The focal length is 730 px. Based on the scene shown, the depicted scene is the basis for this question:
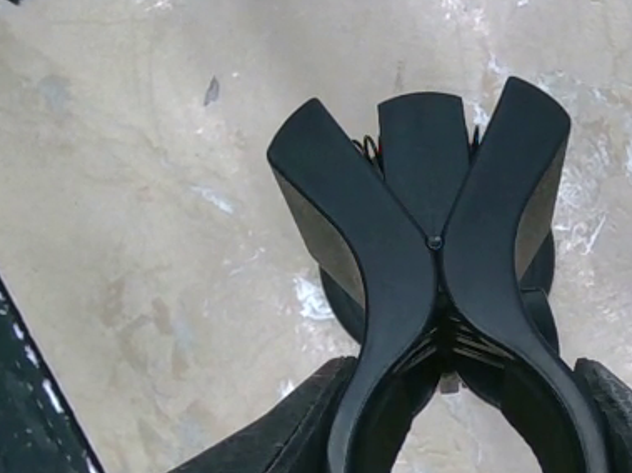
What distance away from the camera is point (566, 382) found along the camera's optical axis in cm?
10.4

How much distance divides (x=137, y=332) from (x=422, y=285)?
29.5 cm

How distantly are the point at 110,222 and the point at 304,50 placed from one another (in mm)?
128

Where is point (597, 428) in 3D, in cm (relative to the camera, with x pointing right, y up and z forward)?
(4.1, -2.8, 10.0)

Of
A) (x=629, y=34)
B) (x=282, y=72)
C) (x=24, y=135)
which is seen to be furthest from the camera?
(x=24, y=135)

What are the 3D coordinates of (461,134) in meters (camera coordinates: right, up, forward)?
(0.026, 0.019, 0.130)

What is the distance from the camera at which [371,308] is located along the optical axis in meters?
0.116

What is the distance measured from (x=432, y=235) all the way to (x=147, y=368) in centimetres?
29.3

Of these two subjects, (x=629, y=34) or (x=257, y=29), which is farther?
(x=257, y=29)

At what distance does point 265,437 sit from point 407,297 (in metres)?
0.031

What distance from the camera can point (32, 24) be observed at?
393mm

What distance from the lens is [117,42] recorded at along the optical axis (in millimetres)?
383

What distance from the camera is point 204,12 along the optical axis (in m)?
0.371

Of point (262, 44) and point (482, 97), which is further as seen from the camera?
point (262, 44)

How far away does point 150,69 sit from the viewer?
14.94 inches

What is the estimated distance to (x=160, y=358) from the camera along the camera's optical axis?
0.386 meters

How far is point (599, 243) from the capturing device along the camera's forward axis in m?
0.328

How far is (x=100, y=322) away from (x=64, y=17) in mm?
149

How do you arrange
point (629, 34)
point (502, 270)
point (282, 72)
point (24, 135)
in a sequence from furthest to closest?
point (24, 135)
point (282, 72)
point (629, 34)
point (502, 270)

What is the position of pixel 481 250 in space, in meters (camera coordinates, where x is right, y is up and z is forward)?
(0.027, -0.002, 0.116)

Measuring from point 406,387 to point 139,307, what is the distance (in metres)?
0.289

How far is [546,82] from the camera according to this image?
331mm

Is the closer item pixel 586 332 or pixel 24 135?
pixel 586 332
